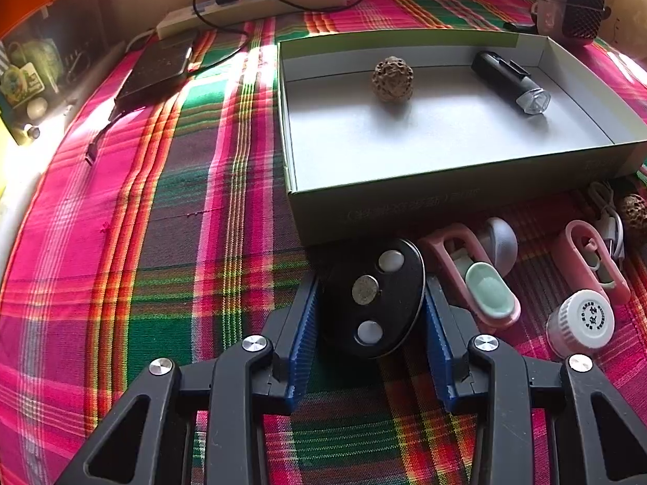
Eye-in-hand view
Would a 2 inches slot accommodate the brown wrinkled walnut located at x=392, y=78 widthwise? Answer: yes
